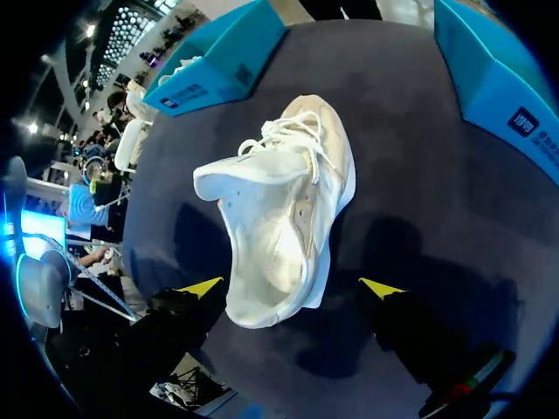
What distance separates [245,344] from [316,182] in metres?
0.301

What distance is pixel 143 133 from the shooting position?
1.083m

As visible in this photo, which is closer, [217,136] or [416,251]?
[416,251]

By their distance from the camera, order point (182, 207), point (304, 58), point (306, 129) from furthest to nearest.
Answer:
point (182, 207) > point (304, 58) > point (306, 129)

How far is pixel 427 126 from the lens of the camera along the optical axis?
0.190 meters

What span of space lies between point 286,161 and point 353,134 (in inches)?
6.18

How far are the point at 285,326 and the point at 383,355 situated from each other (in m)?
0.157

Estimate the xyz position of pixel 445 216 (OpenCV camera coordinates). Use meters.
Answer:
(0.197, 0.003, 0.174)

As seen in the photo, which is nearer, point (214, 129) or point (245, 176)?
point (245, 176)

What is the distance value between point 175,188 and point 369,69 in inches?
19.35

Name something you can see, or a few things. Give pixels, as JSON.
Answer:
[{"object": "shoe", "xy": [284, 210]}]

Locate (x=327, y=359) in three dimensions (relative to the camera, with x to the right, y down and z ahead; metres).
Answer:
(0.053, 0.217, 0.209)

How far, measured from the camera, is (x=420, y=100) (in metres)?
0.194

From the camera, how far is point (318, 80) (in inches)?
10.48

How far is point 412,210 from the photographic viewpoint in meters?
0.195

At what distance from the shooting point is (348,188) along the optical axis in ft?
0.695

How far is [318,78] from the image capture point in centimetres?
26.7

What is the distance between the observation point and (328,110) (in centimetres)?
19.7
